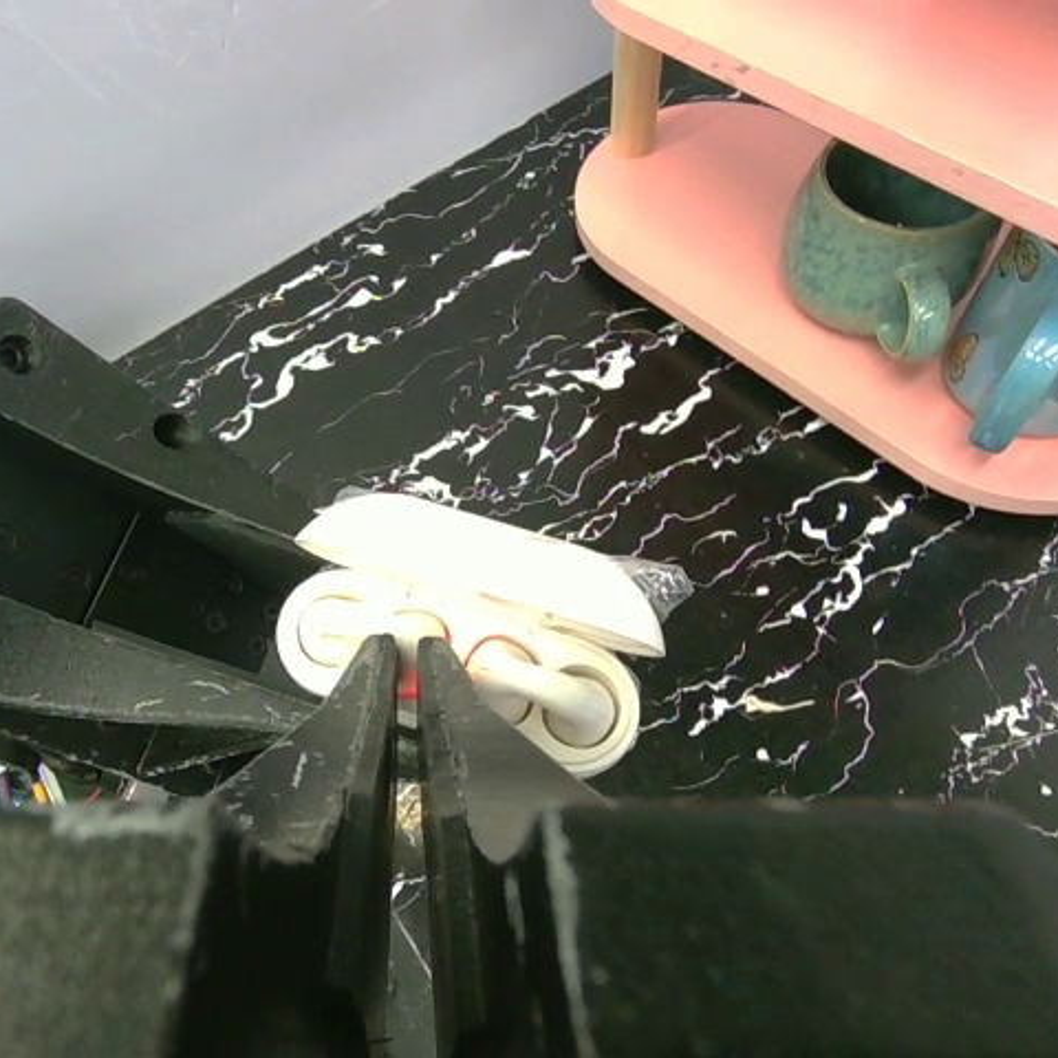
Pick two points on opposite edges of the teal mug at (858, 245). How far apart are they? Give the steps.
Real size ≈ 9.6 cm
Endpoints: (792, 213), (961, 295)
Size in the image = √((961 − 792)² + (295 − 213)²) = 188 px
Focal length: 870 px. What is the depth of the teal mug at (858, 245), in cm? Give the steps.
Distance from the camera = focal length × real size ÷ size in the image = 870 × 9.6 ÷ 188 = 44.4 cm
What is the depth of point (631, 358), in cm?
55.6
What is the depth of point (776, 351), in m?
0.507
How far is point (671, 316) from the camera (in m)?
0.567
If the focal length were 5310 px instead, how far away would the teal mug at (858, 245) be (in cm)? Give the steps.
Distance from the camera = focal length × real size ÷ size in the image = 5310 × 9.6 ÷ 188 = 271.1 cm
